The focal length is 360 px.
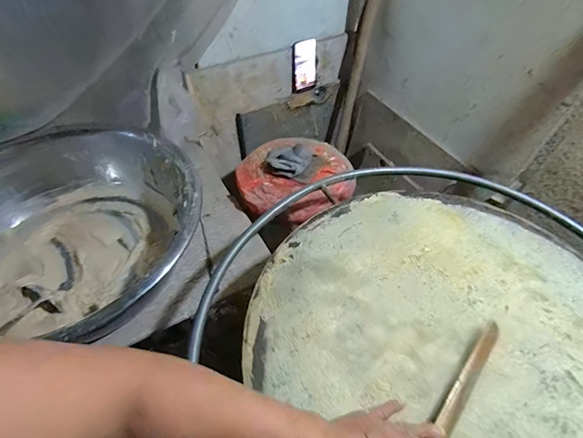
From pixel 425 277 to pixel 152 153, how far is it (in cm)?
72.8

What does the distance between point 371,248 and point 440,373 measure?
23.1 centimetres

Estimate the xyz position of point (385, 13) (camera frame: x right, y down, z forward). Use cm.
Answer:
(29.3, -63.8, 110.9)

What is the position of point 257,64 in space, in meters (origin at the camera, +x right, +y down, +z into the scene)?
(-0.104, -0.471, 1.089)

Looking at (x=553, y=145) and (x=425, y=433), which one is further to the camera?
(x=553, y=145)

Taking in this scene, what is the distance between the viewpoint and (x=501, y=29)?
2.857 ft

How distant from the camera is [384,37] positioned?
1.152 metres

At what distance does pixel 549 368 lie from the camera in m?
0.511

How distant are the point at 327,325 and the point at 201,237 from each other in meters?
0.469

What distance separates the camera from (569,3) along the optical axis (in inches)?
28.33

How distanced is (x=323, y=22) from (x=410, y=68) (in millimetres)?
308

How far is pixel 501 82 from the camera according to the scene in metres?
0.869

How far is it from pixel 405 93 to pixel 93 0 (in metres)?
0.893

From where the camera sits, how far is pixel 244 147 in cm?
122.5

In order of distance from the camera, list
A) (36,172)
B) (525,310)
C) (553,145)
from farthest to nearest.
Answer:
(36,172), (553,145), (525,310)

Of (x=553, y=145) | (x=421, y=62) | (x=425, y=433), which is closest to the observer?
(x=425, y=433)

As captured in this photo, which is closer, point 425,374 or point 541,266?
point 425,374

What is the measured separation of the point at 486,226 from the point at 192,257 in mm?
656

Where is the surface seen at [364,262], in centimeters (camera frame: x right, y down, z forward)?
(12.9, 7.7, 63.1)

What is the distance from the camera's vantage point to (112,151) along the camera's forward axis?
960 mm

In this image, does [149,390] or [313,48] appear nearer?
[149,390]

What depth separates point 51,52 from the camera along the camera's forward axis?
0.810m

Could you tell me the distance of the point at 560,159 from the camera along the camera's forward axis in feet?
2.673
